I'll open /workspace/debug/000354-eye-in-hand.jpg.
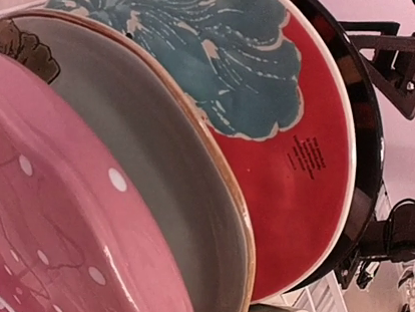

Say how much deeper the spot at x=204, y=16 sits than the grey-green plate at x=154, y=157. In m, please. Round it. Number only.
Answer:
0.03
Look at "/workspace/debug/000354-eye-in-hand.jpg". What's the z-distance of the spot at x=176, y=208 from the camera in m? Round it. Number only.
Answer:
0.13
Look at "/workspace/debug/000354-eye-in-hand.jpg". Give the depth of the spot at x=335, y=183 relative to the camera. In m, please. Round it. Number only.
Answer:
0.15
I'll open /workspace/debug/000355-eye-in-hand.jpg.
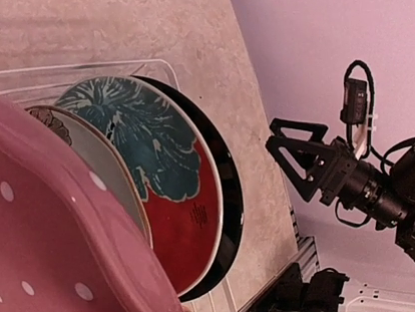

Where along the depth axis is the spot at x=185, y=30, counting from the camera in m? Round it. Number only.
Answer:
0.62
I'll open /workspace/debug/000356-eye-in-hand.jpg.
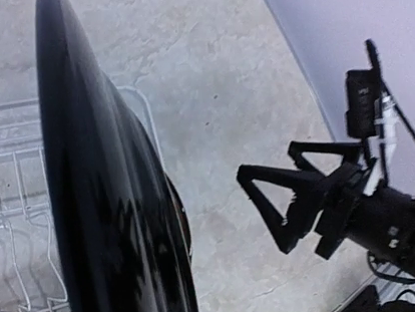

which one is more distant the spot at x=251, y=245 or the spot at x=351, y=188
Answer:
spot at x=251, y=245
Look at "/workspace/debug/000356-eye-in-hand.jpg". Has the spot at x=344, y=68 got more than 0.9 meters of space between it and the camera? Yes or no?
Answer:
no
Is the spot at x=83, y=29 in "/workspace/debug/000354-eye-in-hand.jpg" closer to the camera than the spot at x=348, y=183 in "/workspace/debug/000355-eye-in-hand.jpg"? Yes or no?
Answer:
yes
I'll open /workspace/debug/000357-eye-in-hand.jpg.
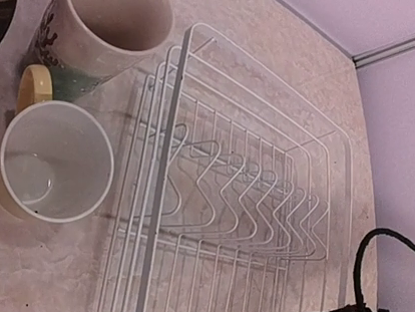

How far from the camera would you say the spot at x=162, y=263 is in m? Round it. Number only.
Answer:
0.37
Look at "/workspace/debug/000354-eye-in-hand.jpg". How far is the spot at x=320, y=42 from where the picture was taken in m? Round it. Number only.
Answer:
0.13
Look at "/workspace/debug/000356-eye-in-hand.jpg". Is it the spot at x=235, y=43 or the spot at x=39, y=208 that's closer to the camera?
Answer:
spot at x=39, y=208
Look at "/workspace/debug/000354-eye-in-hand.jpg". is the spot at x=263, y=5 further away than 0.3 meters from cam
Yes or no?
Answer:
no
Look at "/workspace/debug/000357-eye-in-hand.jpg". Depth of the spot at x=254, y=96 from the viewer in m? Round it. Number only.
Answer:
0.54
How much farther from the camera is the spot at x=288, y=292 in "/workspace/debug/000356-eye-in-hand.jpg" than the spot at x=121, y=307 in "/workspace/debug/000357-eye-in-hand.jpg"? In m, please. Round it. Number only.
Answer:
0.16
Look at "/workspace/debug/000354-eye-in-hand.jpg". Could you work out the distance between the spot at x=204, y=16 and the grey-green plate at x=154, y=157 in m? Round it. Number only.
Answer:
0.07
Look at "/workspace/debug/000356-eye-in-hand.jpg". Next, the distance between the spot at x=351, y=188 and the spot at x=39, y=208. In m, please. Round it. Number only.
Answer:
0.31
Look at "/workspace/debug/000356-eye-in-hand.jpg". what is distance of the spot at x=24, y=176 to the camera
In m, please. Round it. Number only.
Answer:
0.36
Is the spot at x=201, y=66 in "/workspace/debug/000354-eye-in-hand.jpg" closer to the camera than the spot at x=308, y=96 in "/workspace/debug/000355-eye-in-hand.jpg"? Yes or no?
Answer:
yes
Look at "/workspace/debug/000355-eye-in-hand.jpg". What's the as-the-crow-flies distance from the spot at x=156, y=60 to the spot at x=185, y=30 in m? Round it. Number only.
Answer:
0.11
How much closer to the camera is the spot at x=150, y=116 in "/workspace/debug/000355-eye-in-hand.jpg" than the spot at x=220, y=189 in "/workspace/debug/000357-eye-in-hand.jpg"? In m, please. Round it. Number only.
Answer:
0.16
